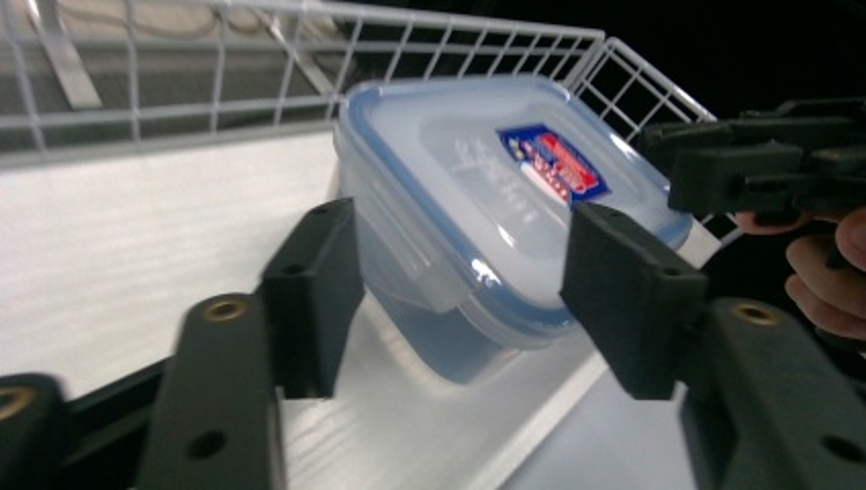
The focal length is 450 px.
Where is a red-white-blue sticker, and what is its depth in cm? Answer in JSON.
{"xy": [540, 148], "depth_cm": 16.1}
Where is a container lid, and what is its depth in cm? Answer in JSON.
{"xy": [497, 150], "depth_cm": 15.0}
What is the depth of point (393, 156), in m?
0.128
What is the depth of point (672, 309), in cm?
7.5
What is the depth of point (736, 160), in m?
0.151
